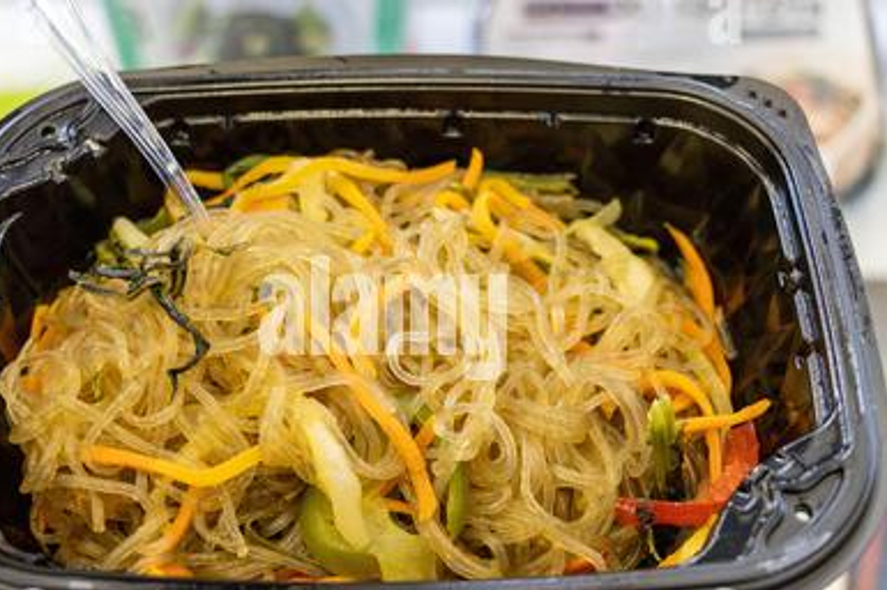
the dark green vegetable near (143, 277) grip opening: 2.0 centimeters
depth reading for the dark green vegetable near (143, 277): 37.0 centimeters
depth reading for the stir-fried vegetable near (706, 501): 35.5 centimeters
